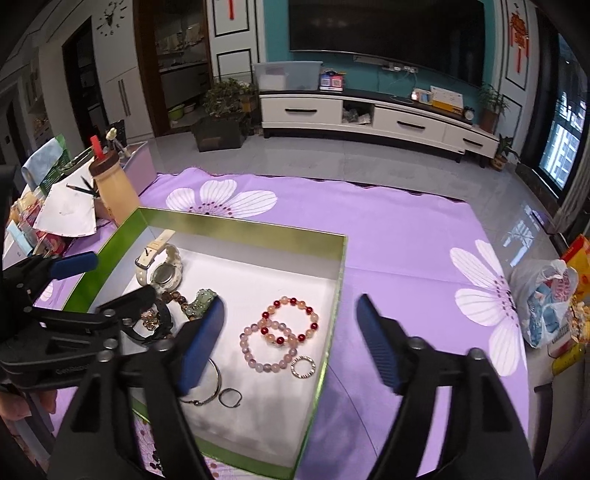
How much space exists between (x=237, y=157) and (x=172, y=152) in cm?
73.3

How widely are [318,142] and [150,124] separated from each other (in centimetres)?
195.9

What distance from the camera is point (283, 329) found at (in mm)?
216

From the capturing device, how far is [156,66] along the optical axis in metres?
1.640

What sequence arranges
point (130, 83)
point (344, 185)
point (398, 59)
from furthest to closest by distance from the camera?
point (130, 83) > point (398, 59) > point (344, 185)

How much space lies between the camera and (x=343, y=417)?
15.3 cm

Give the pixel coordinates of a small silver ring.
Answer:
[303,366]

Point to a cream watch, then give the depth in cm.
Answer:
(159, 268), 25.5 cm

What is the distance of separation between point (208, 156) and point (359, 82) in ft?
4.457

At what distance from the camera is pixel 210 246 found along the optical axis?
0.271 m

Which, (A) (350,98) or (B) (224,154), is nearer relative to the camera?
(A) (350,98)

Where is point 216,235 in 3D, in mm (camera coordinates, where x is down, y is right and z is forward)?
(-6, -86, 252)

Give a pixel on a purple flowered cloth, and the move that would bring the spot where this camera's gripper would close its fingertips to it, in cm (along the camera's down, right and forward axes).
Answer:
[405, 240], offset (-3.6, 16.4, 17.1)

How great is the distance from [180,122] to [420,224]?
312.4 cm

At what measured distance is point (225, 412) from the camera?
15.7 cm

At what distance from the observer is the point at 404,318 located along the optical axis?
21.9 centimetres

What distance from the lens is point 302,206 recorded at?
361 millimetres

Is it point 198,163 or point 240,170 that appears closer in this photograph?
point 240,170

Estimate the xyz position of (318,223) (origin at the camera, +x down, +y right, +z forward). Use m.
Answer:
(-0.024, 0.040, 0.331)

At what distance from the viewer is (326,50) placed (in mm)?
1276

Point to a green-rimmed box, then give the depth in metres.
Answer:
(243, 231), 0.235 metres
